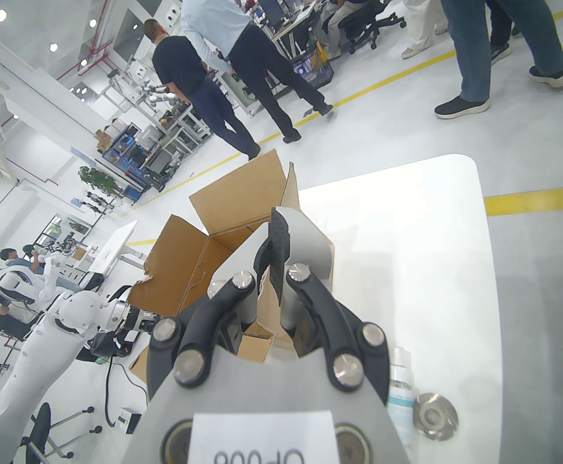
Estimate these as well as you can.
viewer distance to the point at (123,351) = 1941 mm
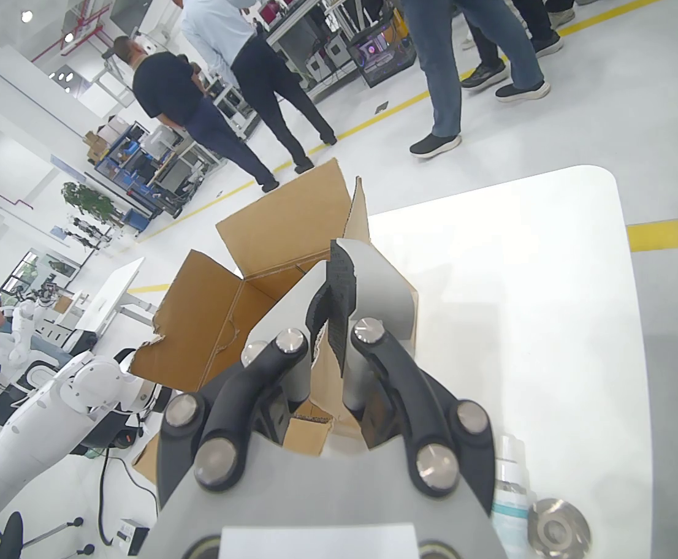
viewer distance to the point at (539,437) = 315 mm
